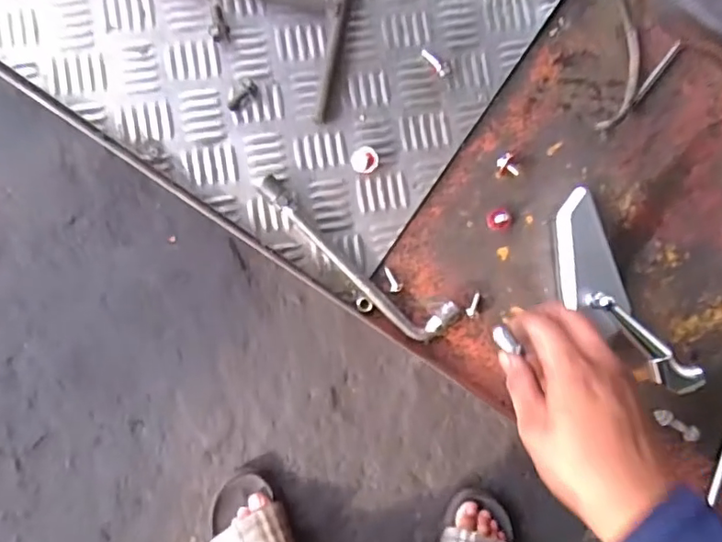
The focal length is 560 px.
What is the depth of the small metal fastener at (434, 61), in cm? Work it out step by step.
Edge pixels: (424, 48), (447, 75)
Actual size across the view ~ 2.9 cm
Apparent size = sqrt((447 - 424)**2 + (75 - 48)**2) = 35 px
Distance from the camera = focal length * actual size / apparent size = 560 * 2.9 / 35 = 46.4 cm
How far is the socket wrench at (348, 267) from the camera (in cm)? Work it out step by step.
Edge pixels: (256, 183), (453, 322)
Actual size across the view ~ 18.5 cm
Apparent size = sqrt((453 - 256)**2 + (322 - 183)**2) = 241 px
Distance from the camera = focal length * actual size / apparent size = 560 * 18.5 / 241 = 43.0 cm
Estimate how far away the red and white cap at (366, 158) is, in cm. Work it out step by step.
Edge pixels: (349, 160), (379, 160)
Actual size across the view ~ 2.3 cm
Apparent size = 379 - 349 = 30 px
Distance from the camera = focal length * actual size / apparent size = 560 * 2.3 / 30 = 42.9 cm
